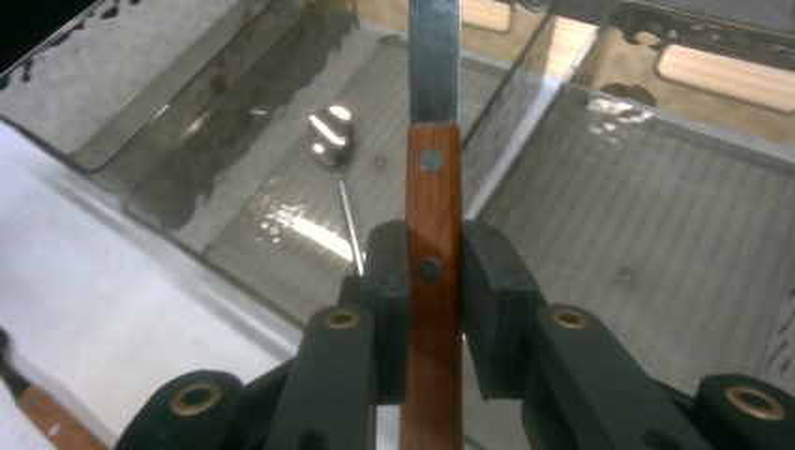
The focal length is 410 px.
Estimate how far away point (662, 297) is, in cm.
23.2
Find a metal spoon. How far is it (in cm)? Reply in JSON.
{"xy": [329, 122], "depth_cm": 30.1}
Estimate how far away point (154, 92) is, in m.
0.382
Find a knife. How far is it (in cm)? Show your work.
Position in the image: (432, 426)
Endpoints: (408, 224), (461, 225)
Size in pixels = sqrt((461 - 408)^2 + (225 - 224)^2) = 53 px
True size: about 1.1 cm
Depth = focal length * true size / size in pixels = 410 * 1.1 / 53 = 8.5 cm
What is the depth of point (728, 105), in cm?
25.7
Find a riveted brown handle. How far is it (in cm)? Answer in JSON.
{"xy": [51, 417], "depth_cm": 23.8}
